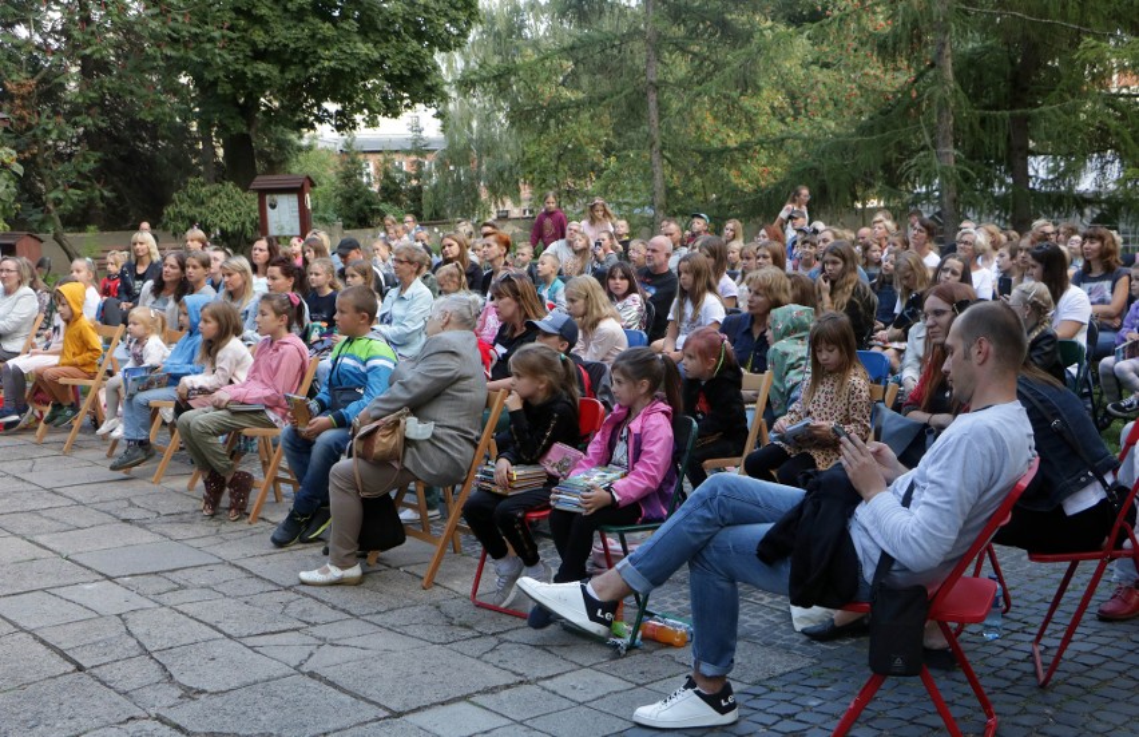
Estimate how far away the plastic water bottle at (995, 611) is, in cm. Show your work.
Endpoints: (995, 576), (985, 640)
Actual span ≈ 28.0 cm
Span in the image = √((995 - 985)² + (640 - 576)²) = 65 px
Focal length ≈ 1200 px
Depth = focal length × actual span / span in the image = 1200 × 28.0 / 65 = 516.9 cm
